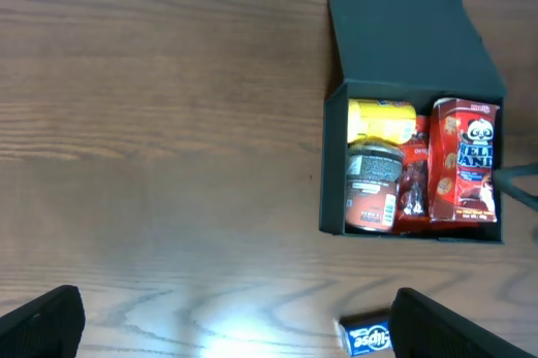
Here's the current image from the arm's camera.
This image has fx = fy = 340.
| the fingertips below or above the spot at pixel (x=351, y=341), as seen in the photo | Above. |
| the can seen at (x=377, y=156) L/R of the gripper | Right. |
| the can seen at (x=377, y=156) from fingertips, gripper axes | 0.173 m right, 0.073 m down, 0.305 m forward. |
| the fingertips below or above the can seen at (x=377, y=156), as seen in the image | Below. |
